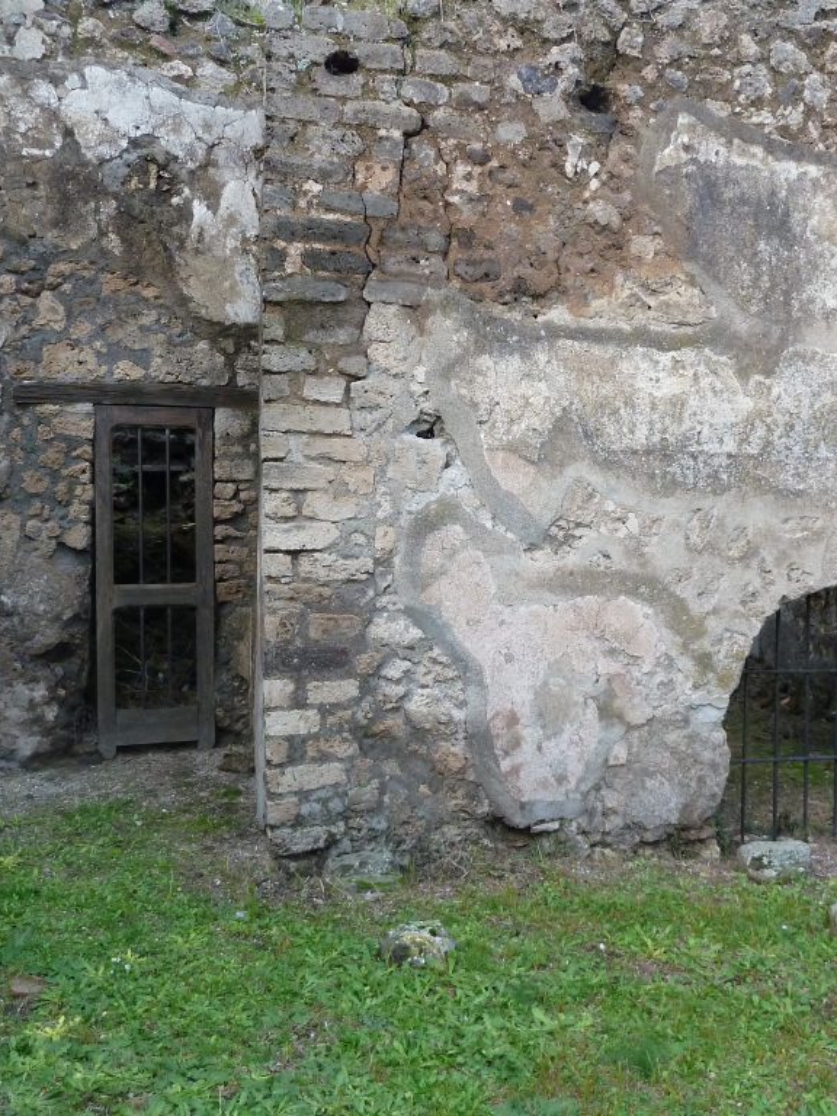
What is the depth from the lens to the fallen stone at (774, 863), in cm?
411.7
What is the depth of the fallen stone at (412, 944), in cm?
328.1
